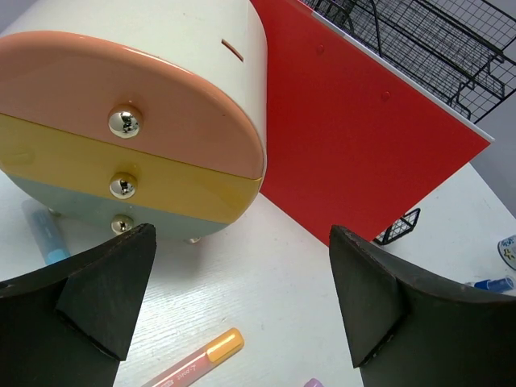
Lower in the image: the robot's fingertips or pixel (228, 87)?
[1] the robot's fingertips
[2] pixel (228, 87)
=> 1
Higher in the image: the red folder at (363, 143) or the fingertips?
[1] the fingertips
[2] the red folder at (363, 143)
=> 2
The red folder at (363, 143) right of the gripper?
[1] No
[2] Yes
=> 2
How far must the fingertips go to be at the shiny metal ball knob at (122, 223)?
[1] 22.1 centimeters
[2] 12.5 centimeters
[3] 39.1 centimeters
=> 1
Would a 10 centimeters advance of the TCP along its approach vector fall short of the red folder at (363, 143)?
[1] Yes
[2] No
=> 1
